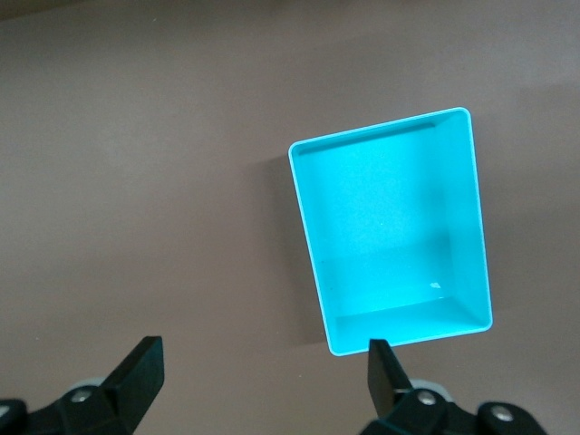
- Where in the image do you see a turquoise bin, and how far from the camera (in cm)?
- (x=480, y=262), 48.6 cm
